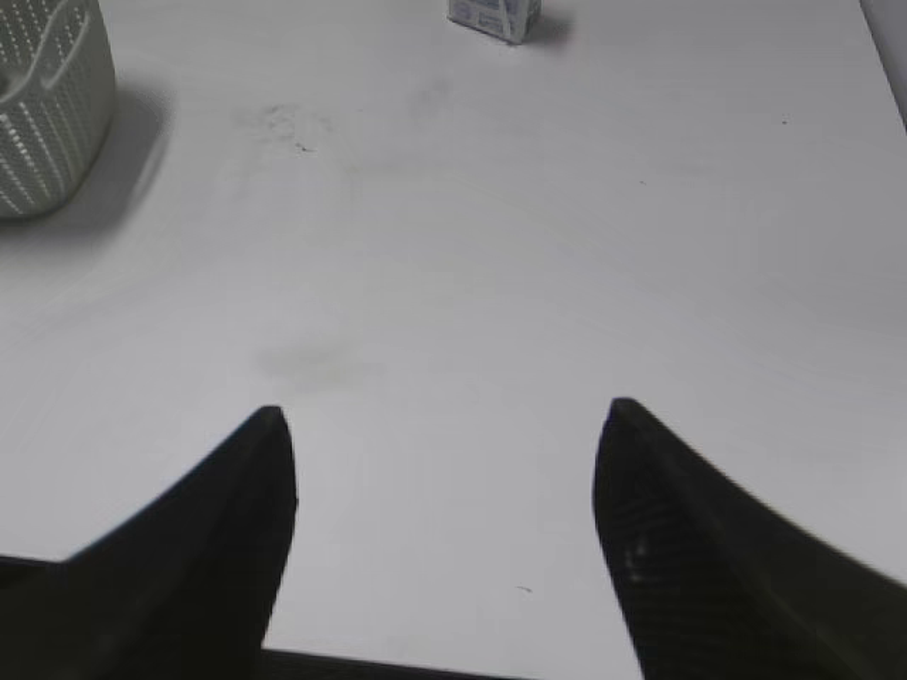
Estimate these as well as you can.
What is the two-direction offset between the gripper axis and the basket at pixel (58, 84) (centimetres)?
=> The in-plane displacement from the gripper axis to the basket at pixel (58, 84) amounts to 19.7 cm to the left and 3.2 cm up.
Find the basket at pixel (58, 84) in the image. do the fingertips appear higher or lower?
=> In the image, the fingertips appear lower than the basket at pixel (58, 84).
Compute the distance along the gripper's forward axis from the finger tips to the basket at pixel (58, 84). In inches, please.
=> In the gripper's forward direction, the gap from the tips to the basket at pixel (58, 84) measures 11.2 in.
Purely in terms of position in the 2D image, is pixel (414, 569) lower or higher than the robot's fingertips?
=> Pixel (414, 569) is lower in the 2D image.
